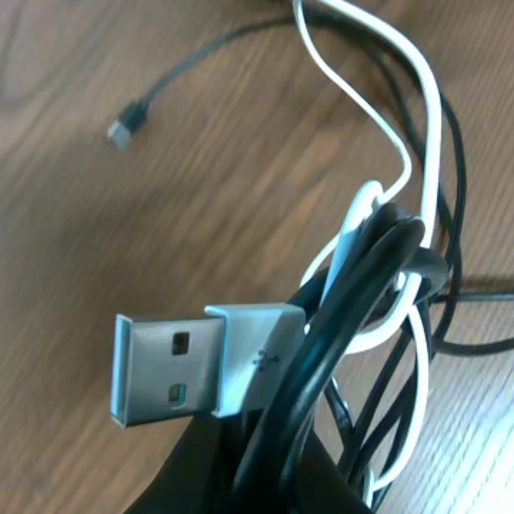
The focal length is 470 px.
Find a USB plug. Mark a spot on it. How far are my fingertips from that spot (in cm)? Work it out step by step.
Where the fingertips would meet: pixel (245, 421), depth ≈ 9.5 cm
USB plug: pixel (204, 364), depth ≈ 7.2 cm
Ahead = object depth − fingertip depth = 7.2 − 9.5 = -2.3 cm
Right of the fingertips ≈ -0.6 cm
Down from the fingertips ≈ -1.7 cm
Straight-line distance = √(ahead² + right² + down²) = √((-2.3)² + (-0.6)² + (-1.7)²) = 2.9 cm
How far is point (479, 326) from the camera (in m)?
0.247
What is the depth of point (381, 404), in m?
0.249
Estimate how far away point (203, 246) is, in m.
0.290
